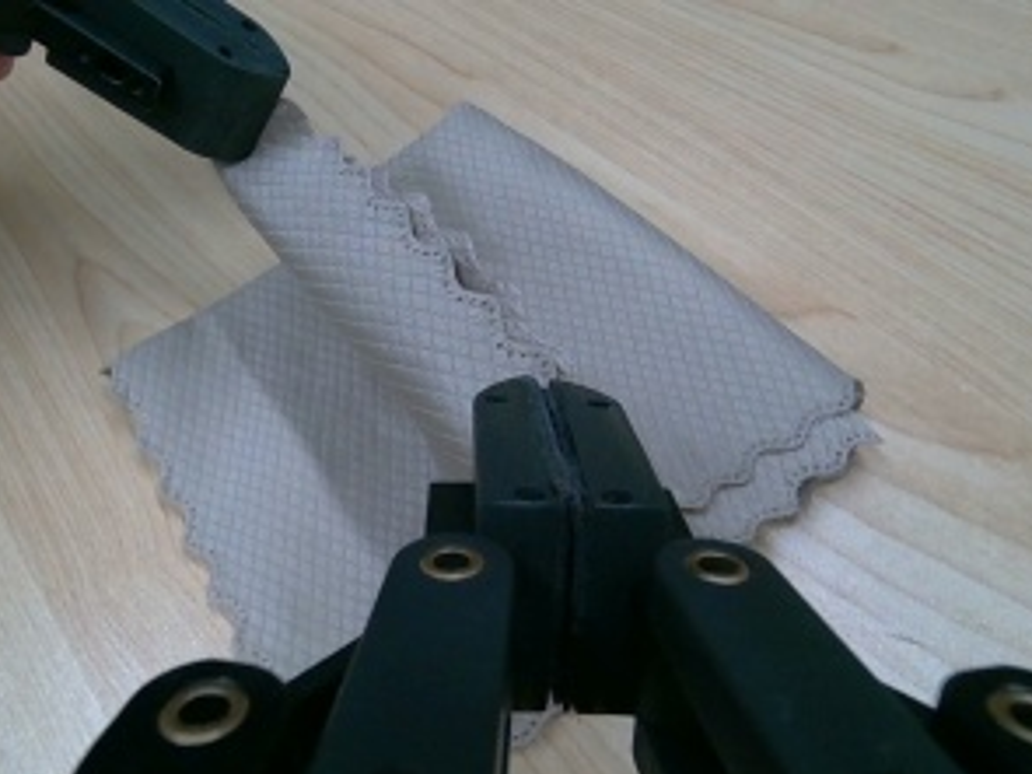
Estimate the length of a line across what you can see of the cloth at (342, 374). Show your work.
True span ~ 13.4 cm
Endpoints: (141, 435), (704, 266)
Span in pixels = sqrt((704 - 141)**2 + (435 - 266)**2) = 588 px
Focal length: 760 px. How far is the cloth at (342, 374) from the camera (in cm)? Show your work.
Distance = focal length * true span / span in pixels = 760 * 13.4 / 588 = 17.3 cm
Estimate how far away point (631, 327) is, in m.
0.166
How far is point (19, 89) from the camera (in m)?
0.261
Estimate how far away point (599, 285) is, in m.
0.172
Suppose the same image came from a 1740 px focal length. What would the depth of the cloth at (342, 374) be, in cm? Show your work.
Distance = focal length * true span / span in pixels = 1740 * 13.4 / 588 = 39.7 cm
